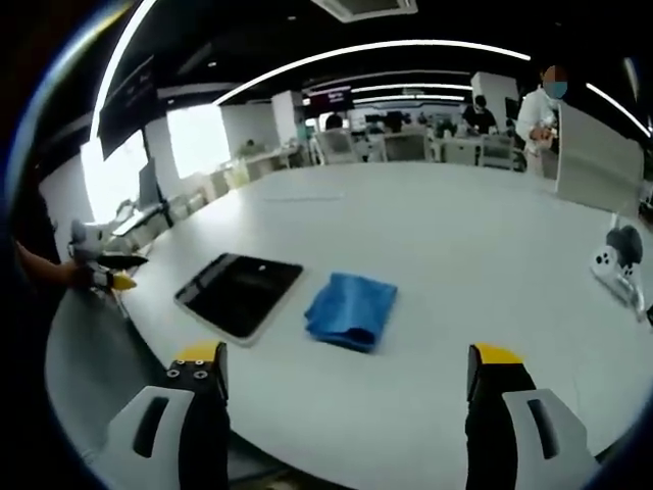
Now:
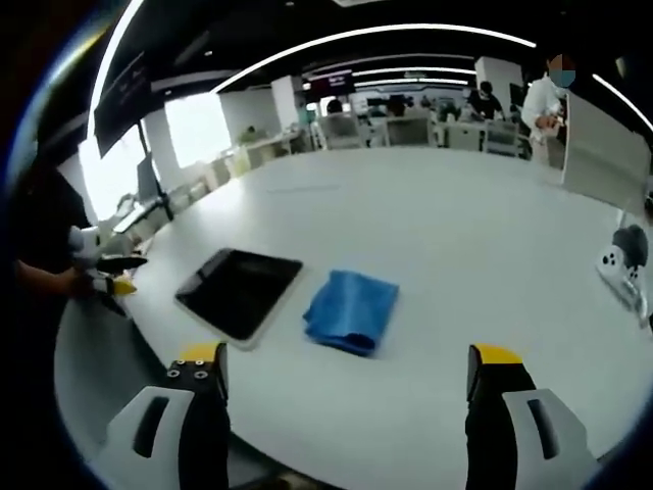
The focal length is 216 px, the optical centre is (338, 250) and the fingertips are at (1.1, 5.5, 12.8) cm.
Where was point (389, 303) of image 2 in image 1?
[388, 303]
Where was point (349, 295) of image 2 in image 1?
[349, 295]
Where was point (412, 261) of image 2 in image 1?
[410, 265]
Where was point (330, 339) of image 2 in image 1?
[330, 335]
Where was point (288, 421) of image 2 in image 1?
[288, 417]
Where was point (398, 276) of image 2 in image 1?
[396, 278]
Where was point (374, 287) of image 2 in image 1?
[374, 288]
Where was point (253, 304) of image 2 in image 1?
[253, 304]
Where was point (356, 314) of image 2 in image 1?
[357, 311]
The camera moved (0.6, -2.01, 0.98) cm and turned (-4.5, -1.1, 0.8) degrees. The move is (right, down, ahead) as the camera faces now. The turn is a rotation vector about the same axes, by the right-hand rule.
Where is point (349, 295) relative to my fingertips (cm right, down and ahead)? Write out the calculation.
Match in image 1: (349, 295)
Lens distortion: small
Corrected for the turn = (349, 295) rotated by (4.5, 1.1, -0.8) degrees = (353, 277)
Parallax in y = 277 - 295 = -18 px
Pixels from centre = 277 - 250 = 27 px
Depth = (focal length × move down - pixels from centre × move ahead) / parallax = (216 × (-2.01) - 27 × 0.98) / (-18) = (-434.16 - 26.46) / (-18) = -460.62 / (-18) = 25.6 cm
Right of the camera ≈ 1.3 cm
Down from the camera ≈ 5.5 cm
Offset = (right, down, depth) - fingertips = (1.3, 5.5, 25.6) - (1.1, 5.5, 12.8) = (0.2, 0.0, 12.8) cm
Would the fingertips close on that exact spot? no
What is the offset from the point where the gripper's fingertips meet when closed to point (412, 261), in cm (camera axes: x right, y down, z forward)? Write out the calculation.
Match in image 1: (410, 265)
Lens distortion: small
Corrected for the turn = (410, 265) rotated by (4.5, 1.1, -0.8) degrees = (415, 247)
Parallax in y = 247 - 261 = -14 px
Pixels from centre = 247 - 250 = -3 px
Depth = (focal length × move down - pixels from centre × move ahead) / parallax = (216 × (-2.01) - (-3) × 0.98) / (-14) = (-434.16 - (-2.94)) / (-14) = -431.22 / (-14) = 30.8 cm
Right of the camera ≈ 11.1 cm
Down from the camera ≈ 1.7 cm
Offset = (right, down, depth) - fingertips = (11.1, 1.7, 30.8) - (1.1, 5.5, 12.8) = (10.0, -3.8, 18.0) cm
Would the fingertips close on that exact spot? no
